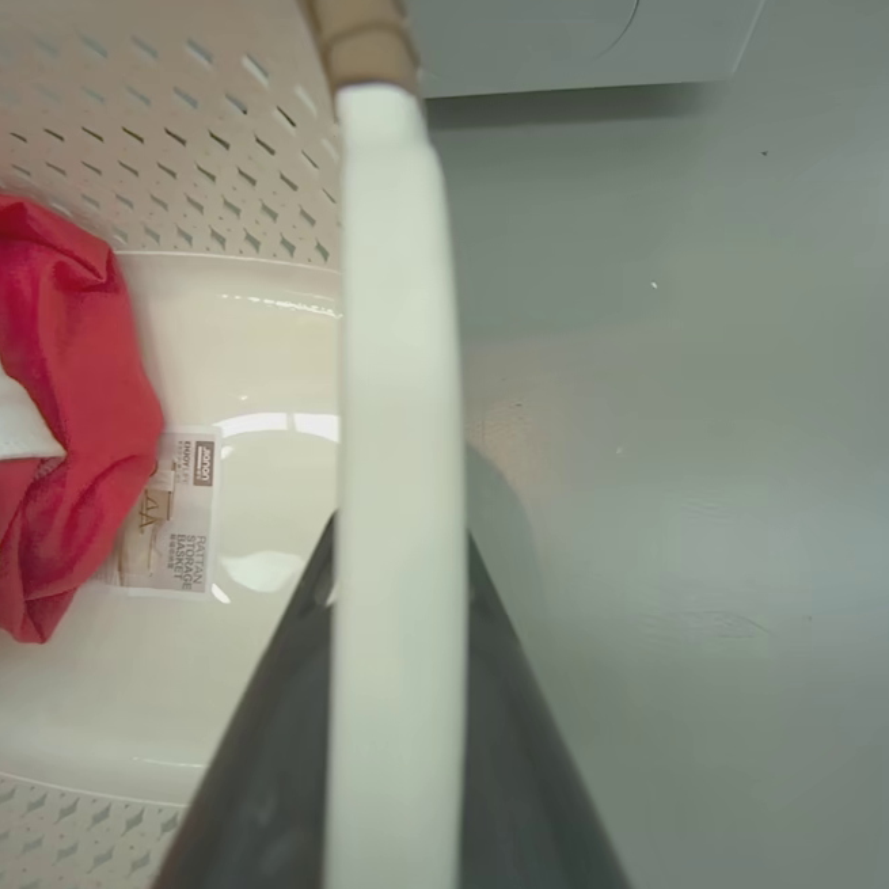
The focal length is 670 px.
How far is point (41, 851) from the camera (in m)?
0.198
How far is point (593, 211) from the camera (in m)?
0.219
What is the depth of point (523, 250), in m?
0.223
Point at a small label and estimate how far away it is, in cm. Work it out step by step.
Position in the image: (171, 513)
Endpoints: (152, 588), (162, 439)
Size in the image = √((162 - 152)² + (588 - 439)²) = 149 px
Actual size ≈ 5.0 cm
Depth = focal length · actual size / size in the image = 670 · 5.0 / 149 = 22.5 cm
